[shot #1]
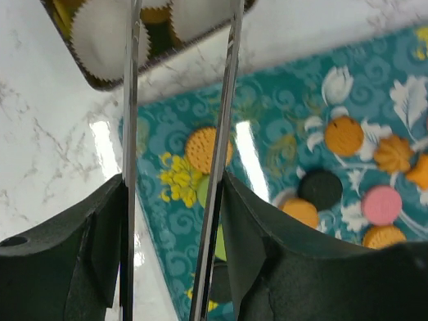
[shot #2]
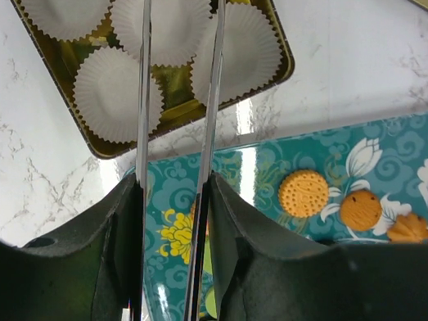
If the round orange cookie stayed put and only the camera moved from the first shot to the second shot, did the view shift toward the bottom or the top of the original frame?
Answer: The top
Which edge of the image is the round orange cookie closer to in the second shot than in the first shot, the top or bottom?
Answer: Bottom
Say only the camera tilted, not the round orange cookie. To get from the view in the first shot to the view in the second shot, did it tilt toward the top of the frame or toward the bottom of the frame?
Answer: Toward the top of the frame
